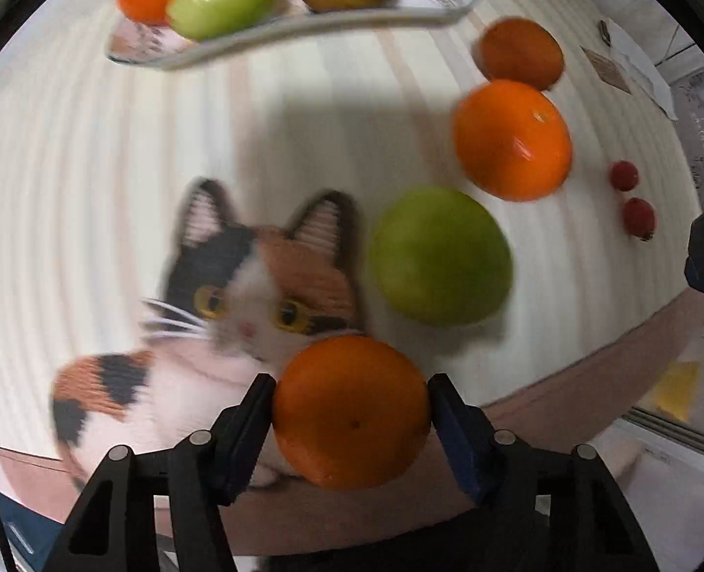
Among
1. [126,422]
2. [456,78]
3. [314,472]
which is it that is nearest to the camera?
[314,472]

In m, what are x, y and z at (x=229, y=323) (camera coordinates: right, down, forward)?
(-0.062, 0.019, 0.141)

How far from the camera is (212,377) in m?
0.140

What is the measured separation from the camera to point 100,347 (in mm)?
133

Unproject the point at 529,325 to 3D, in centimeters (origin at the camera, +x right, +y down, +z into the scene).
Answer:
(10.7, 2.3, 15.6)

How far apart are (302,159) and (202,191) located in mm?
57

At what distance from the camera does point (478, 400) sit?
152mm

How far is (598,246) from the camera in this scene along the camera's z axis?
16.3 centimetres

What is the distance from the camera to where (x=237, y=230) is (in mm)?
142

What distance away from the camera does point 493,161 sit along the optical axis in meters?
0.109

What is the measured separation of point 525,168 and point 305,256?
0.112m

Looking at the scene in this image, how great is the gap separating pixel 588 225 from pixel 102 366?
340mm

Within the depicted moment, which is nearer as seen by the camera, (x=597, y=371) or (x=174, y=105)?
(x=174, y=105)

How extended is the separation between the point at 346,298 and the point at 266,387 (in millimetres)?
62

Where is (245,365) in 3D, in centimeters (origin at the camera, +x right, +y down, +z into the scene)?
(-5.4, 4.0, 14.2)

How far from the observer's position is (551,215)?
159 mm

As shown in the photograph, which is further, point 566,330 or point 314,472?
point 566,330

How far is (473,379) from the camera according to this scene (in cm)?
15.2

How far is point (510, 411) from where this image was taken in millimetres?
154

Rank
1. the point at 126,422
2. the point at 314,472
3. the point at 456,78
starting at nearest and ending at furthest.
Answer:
the point at 314,472 < the point at 126,422 < the point at 456,78

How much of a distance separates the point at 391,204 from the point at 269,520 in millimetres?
203

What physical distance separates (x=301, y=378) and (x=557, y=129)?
155 millimetres
